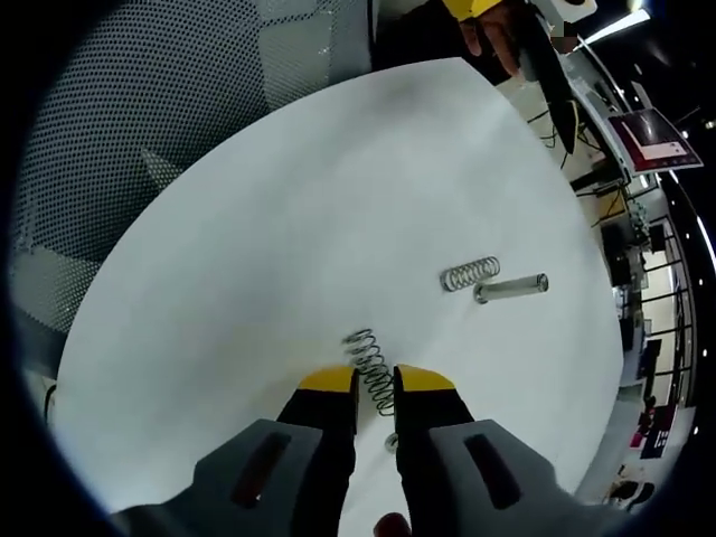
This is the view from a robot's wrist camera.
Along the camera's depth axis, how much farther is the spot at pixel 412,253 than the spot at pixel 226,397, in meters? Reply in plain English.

Depth difference is 0.058 m.

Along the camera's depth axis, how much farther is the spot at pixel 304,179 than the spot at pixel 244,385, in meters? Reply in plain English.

Depth difference is 0.036 m.

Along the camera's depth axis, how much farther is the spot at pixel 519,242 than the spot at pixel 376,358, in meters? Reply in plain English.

Depth difference is 0.076 m.

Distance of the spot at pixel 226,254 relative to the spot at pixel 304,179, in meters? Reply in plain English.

It's about 0.063 m.

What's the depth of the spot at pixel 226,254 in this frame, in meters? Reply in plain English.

That's 0.107 m.

